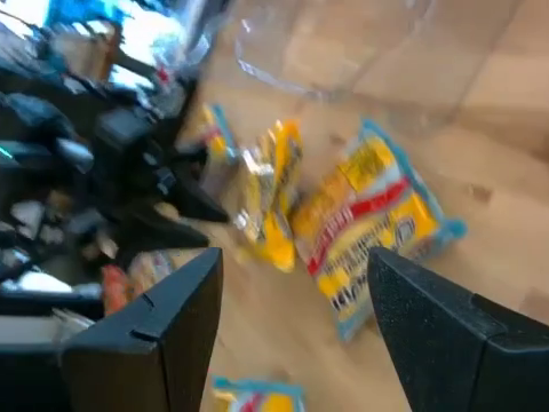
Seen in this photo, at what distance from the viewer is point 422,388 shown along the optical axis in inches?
3.17

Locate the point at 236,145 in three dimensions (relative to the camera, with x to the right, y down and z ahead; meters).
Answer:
(-0.051, -0.080, 0.495)

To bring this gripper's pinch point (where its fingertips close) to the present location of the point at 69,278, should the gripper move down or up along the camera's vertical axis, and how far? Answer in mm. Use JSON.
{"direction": "down", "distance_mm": 42}

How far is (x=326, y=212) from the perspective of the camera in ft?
1.005

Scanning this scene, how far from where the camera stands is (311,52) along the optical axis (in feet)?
1.364

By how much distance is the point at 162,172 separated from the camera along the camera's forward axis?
37.3 centimetres

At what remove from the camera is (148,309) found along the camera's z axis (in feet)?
0.223

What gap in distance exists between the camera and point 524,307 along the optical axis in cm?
21.8

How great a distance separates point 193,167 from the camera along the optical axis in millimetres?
416

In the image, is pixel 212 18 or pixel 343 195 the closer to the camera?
pixel 343 195

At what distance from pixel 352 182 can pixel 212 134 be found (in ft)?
1.005

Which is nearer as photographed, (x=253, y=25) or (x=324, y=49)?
(x=324, y=49)

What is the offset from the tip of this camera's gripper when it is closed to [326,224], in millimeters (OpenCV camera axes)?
(33, -3, 194)

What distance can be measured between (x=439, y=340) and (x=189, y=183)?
0.327 m

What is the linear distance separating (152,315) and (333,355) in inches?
10.86

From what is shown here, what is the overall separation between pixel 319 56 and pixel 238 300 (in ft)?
0.933

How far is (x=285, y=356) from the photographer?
1.153 feet

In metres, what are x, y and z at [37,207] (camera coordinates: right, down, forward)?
(-0.220, 0.002, 0.339)

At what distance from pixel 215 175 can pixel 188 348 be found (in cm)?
43.7

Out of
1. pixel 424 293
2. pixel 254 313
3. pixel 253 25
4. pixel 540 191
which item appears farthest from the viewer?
pixel 253 25

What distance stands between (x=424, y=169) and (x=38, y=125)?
0.363 meters

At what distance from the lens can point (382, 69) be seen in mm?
334

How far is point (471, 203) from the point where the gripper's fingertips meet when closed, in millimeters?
191

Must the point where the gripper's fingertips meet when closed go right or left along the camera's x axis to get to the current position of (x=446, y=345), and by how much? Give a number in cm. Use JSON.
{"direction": "right", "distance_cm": 2.4}

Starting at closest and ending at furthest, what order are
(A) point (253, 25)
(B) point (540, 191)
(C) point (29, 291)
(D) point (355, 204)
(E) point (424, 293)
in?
1. (E) point (424, 293)
2. (B) point (540, 191)
3. (D) point (355, 204)
4. (A) point (253, 25)
5. (C) point (29, 291)

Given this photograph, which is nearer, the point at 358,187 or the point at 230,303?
the point at 358,187

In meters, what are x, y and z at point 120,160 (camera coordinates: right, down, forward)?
(-0.139, -0.041, 0.333)
